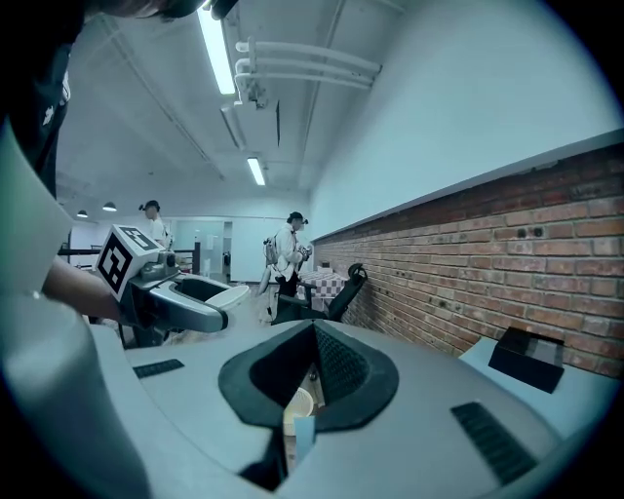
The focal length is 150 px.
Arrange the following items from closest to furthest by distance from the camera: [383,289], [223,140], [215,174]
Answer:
[383,289] < [223,140] < [215,174]

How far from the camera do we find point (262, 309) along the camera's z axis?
2.572 m

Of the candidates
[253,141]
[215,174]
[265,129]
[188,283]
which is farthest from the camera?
[215,174]

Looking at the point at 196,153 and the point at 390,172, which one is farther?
the point at 196,153

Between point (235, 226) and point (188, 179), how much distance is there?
2.477m

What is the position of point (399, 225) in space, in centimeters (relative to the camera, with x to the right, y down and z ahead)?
(65.5, -16.5, 103.0)

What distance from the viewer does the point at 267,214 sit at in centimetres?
450.8

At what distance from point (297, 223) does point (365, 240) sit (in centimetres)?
105.7

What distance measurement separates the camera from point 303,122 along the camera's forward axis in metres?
2.047

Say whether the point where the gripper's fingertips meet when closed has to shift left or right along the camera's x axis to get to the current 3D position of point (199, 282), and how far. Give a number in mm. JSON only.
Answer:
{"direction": "left", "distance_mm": 177}

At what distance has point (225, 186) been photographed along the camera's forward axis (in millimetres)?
4192

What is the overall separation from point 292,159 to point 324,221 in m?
1.712

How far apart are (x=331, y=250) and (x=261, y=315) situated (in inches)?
67.78

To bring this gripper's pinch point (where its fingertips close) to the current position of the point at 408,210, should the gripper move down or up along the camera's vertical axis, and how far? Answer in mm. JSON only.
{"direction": "up", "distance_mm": 320}

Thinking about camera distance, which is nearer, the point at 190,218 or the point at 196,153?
the point at 196,153

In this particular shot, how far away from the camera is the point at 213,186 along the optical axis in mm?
4099

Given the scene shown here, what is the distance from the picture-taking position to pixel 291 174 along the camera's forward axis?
378.2 centimetres

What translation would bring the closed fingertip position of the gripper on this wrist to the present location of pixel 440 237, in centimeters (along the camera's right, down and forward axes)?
(72.1, -10.9, 57.5)

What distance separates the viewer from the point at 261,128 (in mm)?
1687

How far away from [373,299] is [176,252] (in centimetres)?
473.8

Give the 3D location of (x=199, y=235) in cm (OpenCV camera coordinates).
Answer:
(-381.5, -39.4, 418.5)

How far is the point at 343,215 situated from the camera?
183.1cm

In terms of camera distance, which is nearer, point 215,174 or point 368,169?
point 368,169

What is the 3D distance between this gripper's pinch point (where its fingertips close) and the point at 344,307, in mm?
1140

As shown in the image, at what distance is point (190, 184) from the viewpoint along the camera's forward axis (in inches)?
154.14

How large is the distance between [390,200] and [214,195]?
16.880ft

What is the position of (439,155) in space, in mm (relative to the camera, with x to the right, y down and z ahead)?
(617, -452, 521)
